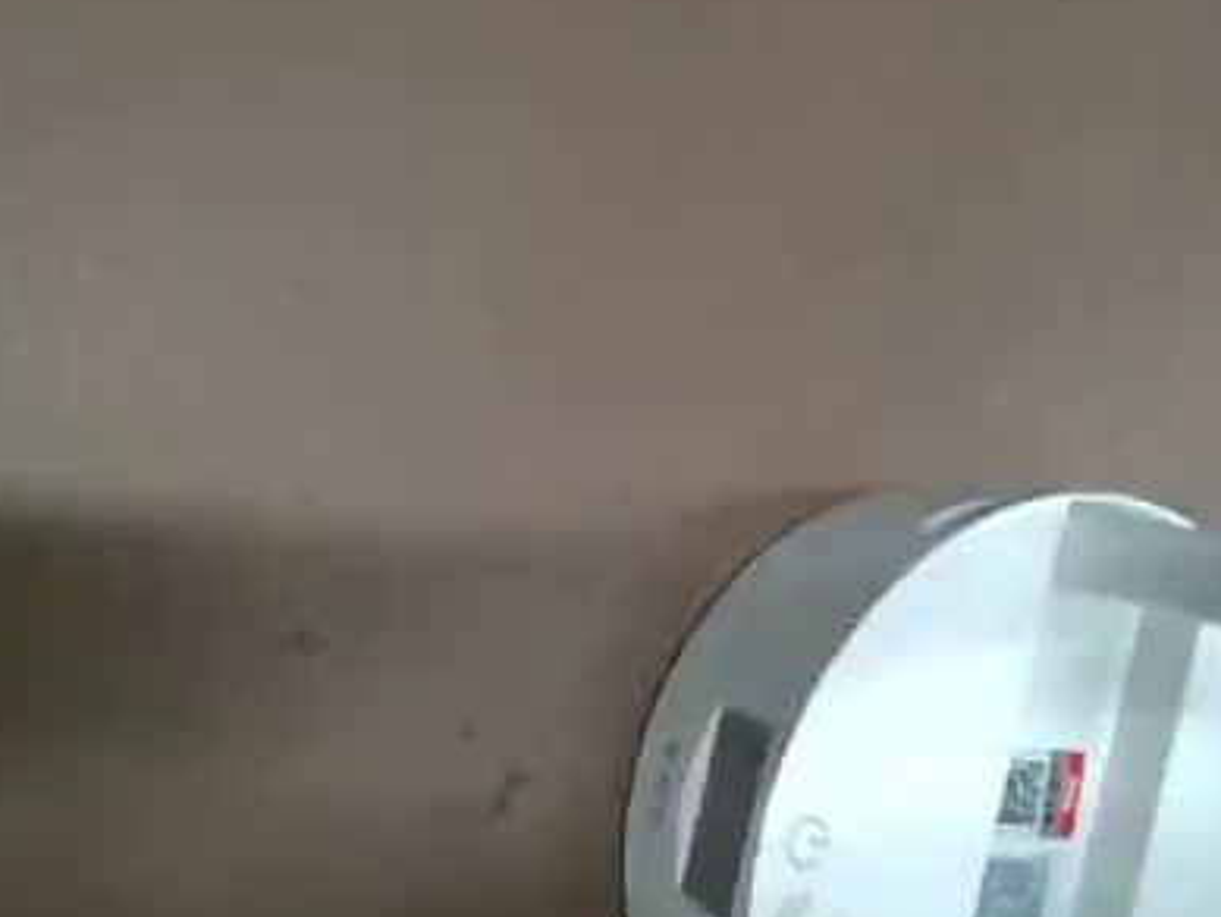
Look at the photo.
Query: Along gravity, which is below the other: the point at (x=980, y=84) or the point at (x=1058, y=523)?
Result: the point at (x=980, y=84)
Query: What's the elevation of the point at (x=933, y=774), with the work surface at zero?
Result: ~3.6 centimetres
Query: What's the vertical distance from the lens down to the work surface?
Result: ~16.6 centimetres
